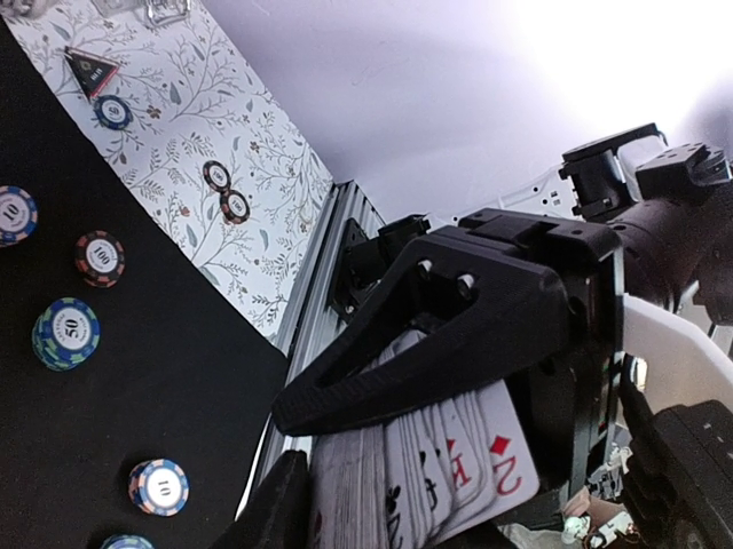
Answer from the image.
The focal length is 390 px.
### In terms of distance from the camera, does the blue chip located at 112,111 exceed the point at 688,388?
yes

### depth from camera for the red triangular marker located at 92,71
10.7 in

### how far away is the point at 132,411 from the camera in this shot
9.2 in

